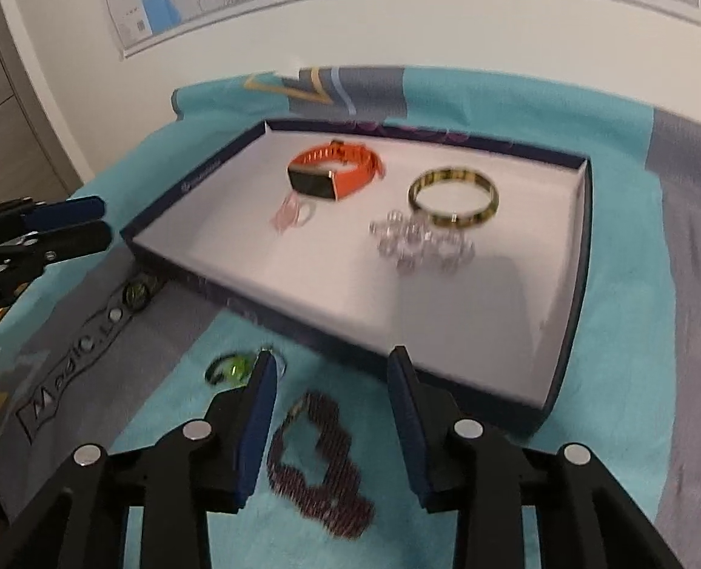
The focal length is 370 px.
So how far away from us is the point at [248, 484] in this picture?
[1] 7.2 centimeters [2] 1.2 centimeters [3] 4.0 centimeters [4] 2.2 centimeters
1
How long would a straight line from the point at [133, 324] to the point at [308, 265] be?
[1] 12.9 centimeters [2] 20.6 centimeters
1
I want to know how far the point at [417, 424] is from the camera.
[1] 8.5 centimeters [2] 11.9 centimeters [3] 16.8 centimeters [4] 23.6 centimeters
1
camera to the point at [308, 265] distance pls
[1] 13.8 centimeters [2] 22.6 centimeters [3] 37.0 centimeters [4] 8.5 centimeters
2
Looking at this photo, is the point at [133, 324] farther from the camera than the point at [554, 418]?
[1] No [2] Yes
2
The point at [594, 116] further away than the point at [304, 398]?
[1] No [2] Yes
2
